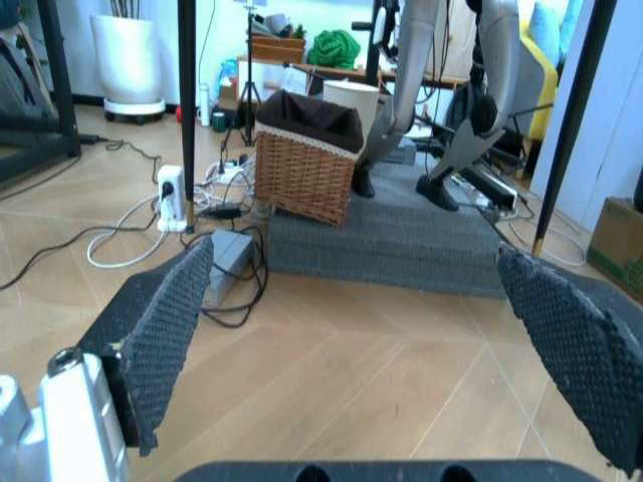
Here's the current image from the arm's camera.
Pixel (593, 127) has a depth from the camera of 5 feet.
Looking through the camera, pixel (419, 425) is about 2 feet away.
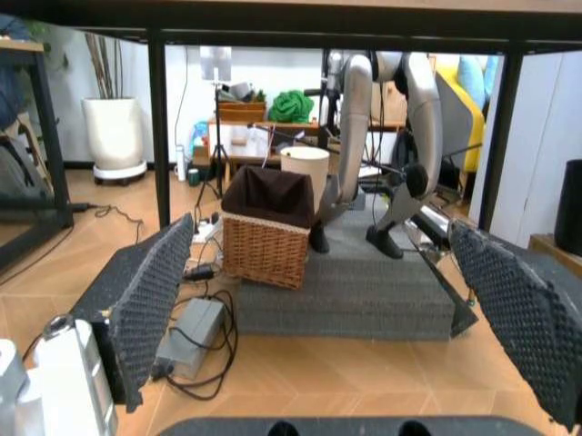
Pixel (542, 118) has a depth from the camera of 5 feet.
Looking through the camera, pixel (409, 87) is about 4 feet away.
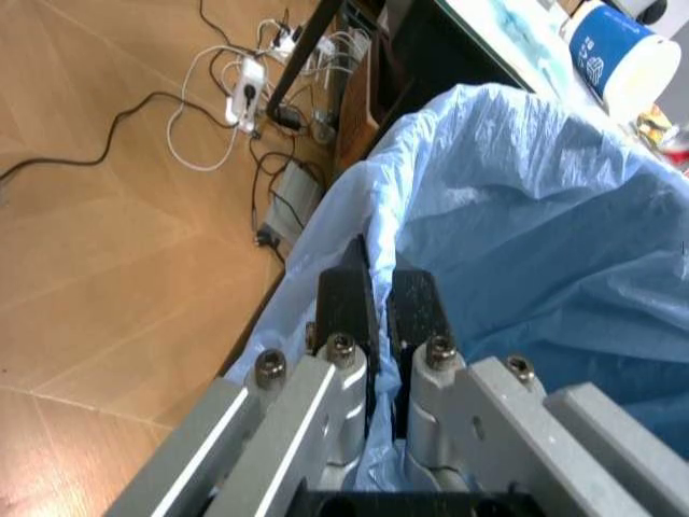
Pixel (204, 323) has a depth from the camera of 3 feet.
Looking through the camera, pixel (36, 287) is about 2 feet away.
